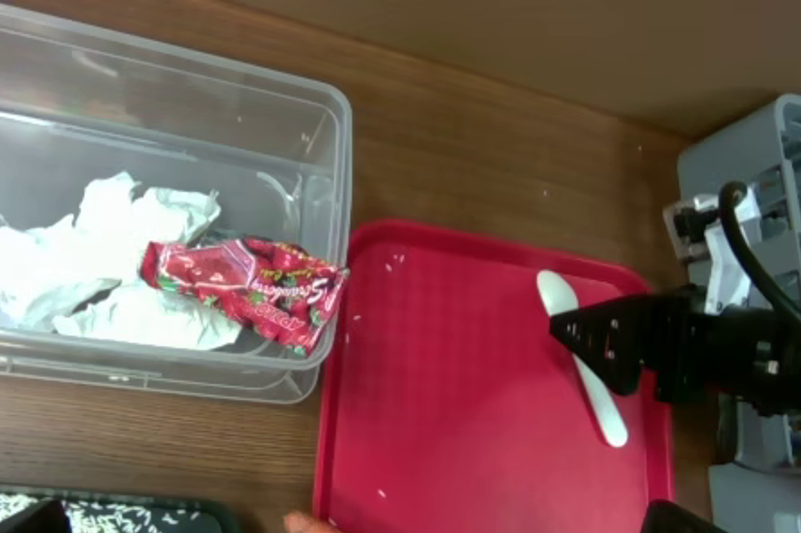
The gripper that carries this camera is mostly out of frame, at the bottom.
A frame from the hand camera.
Input: side-to-side offset of the white tissue at (149, 316) from fingertips
Give it in millimetres. Return JSON. Count right as positive.
Output: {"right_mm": -138}
Input: What distance separates the white tissue at (149, 316) from the camera? Give it in millimetres. Return JSON.
Output: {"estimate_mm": 383}
